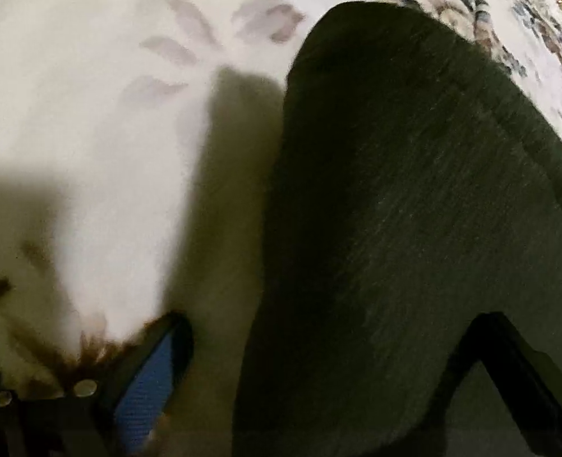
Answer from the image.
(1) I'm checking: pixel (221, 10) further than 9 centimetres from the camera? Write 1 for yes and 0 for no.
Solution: 1
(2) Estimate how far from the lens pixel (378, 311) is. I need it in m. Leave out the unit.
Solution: 0.075
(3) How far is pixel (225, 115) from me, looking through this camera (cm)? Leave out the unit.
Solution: 11.1
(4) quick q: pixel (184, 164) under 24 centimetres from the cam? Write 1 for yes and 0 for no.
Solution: 1
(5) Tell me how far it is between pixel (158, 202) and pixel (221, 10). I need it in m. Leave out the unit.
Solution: 0.080
